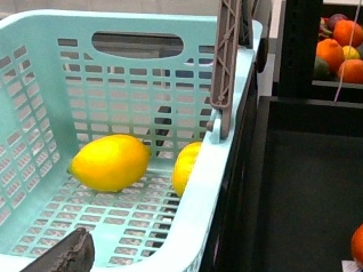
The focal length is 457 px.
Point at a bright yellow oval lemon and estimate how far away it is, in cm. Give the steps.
Position in the image: (110, 162)
Edges: (90, 188), (133, 137)
Size in pixels = √((133 − 90)² + (188 − 137)²) = 67 px
Actual size ≈ 7.3 cm
Distance from the camera = focal length × actual size / size in pixels = 457 × 7.3 / 67 = 49.8 cm
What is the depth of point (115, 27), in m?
0.50
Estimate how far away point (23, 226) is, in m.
0.47
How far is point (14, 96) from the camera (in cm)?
48.2
